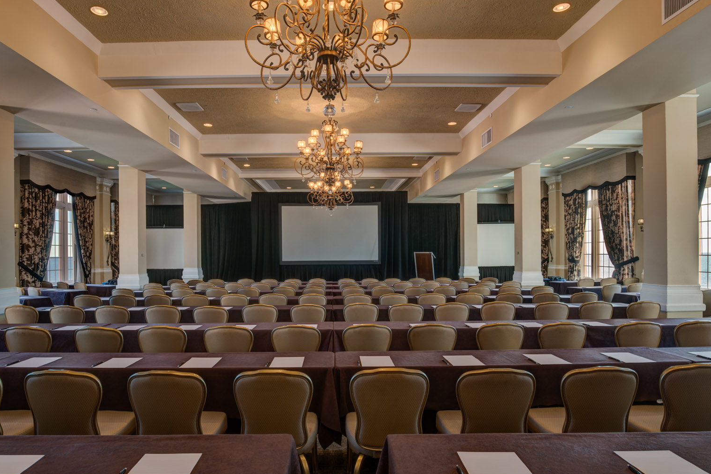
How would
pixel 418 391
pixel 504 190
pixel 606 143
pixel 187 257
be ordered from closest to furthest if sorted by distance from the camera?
pixel 418 391, pixel 606 143, pixel 187 257, pixel 504 190

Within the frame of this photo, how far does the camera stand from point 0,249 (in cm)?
561

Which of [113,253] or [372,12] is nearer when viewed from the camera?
[372,12]

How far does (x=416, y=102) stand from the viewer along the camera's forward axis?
26.6ft

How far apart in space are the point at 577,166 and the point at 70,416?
1554 cm

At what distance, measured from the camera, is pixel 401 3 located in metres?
3.18

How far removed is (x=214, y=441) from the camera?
71.5 inches

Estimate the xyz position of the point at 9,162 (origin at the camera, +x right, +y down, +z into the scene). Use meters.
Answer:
(-4.73, -1.01, 5.83)

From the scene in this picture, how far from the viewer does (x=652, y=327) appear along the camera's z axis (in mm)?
4287

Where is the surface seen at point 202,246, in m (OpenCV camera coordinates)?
(-6.48, 0.43, 18.27)

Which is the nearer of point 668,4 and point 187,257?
point 668,4

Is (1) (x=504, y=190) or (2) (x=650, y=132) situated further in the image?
(1) (x=504, y=190)

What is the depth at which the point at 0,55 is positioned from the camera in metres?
4.19

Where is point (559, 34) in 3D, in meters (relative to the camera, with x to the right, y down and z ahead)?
(2.58, -2.56, 5.77)

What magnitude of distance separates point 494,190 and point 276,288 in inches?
529

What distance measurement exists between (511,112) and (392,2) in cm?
504

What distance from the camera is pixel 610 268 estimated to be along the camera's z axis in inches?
536

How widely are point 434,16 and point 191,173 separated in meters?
7.49

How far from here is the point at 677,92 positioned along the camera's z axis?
18.6ft

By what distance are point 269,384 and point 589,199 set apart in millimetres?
14712

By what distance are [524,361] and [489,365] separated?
0.34 metres

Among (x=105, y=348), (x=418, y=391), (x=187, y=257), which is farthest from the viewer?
(x=187, y=257)

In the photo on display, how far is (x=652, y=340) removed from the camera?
432cm
